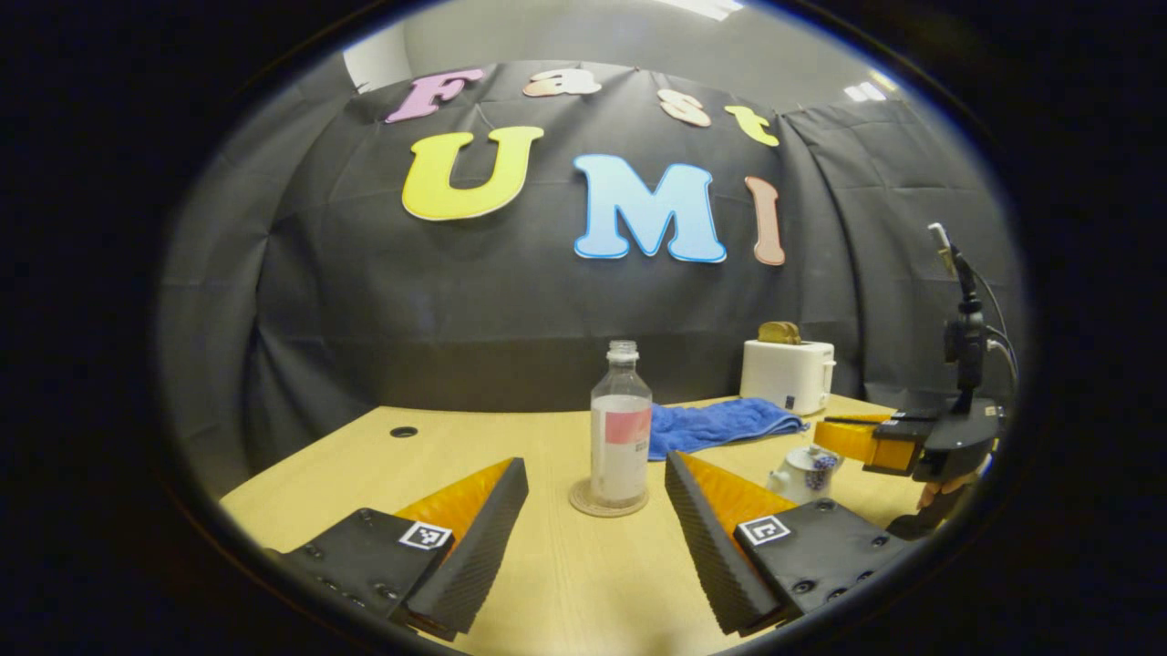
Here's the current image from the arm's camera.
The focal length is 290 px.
Input: What's the minimum gripper opening that fits around the bottle at [622, 394] in millimetres? Leave out the unit.
Output: 60
Input: Which is the far one, the bottle at [622, 394] or the blue towel at [690, 429]?
Output: blue towel
